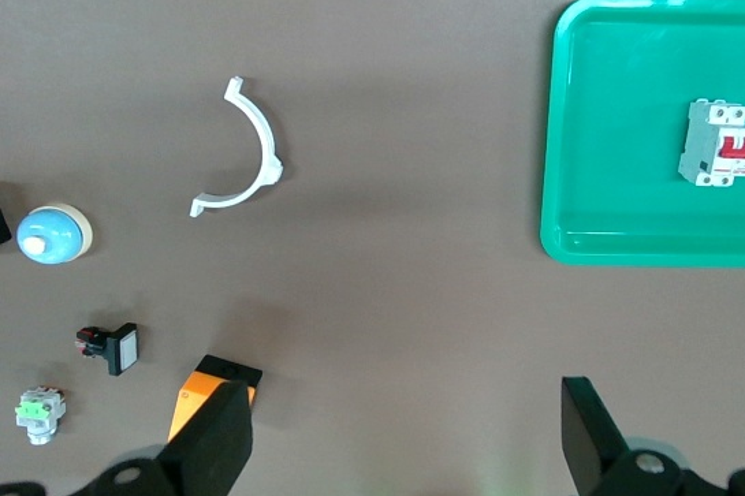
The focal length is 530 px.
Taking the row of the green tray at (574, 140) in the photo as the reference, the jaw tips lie below it.
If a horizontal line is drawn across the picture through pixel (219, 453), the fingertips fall above it.
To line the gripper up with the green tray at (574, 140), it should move 150 millimetres to the right and 73 millimetres up.
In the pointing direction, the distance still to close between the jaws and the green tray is 381 millimetres.
